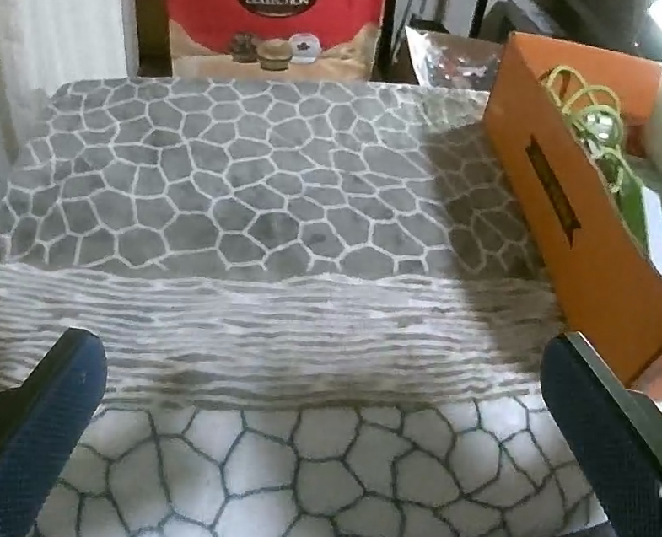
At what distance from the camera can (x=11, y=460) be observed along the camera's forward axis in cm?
6.9

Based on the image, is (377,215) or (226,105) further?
(226,105)

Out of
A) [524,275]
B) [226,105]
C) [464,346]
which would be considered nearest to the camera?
[464,346]

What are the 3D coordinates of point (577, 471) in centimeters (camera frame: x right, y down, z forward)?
(13.0, 11.3, 24.3)

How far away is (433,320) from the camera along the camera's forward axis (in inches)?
12.07

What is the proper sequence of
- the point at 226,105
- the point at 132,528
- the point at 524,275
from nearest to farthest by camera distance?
the point at 132,528 → the point at 524,275 → the point at 226,105

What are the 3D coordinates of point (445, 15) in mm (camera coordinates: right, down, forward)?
(296, -631, 1185)

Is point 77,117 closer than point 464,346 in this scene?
No

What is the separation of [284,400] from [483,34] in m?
1.218

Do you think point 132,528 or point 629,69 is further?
point 629,69

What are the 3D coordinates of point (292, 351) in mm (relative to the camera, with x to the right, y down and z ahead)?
(-21, 46, 284)

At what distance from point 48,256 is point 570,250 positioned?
33.3 centimetres

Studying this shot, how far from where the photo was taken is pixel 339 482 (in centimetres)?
23.6

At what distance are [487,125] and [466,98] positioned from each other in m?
0.052

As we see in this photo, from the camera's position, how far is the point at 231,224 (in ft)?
1.116

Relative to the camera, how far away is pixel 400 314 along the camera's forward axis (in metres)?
0.307

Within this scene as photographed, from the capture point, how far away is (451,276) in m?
0.331

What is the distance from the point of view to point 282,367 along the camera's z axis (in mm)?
277

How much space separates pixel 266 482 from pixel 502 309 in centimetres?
17.7

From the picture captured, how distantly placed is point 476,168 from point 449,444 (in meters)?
0.240

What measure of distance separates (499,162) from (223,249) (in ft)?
0.796

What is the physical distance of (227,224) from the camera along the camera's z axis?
0.340 metres

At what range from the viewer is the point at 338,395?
26.8cm
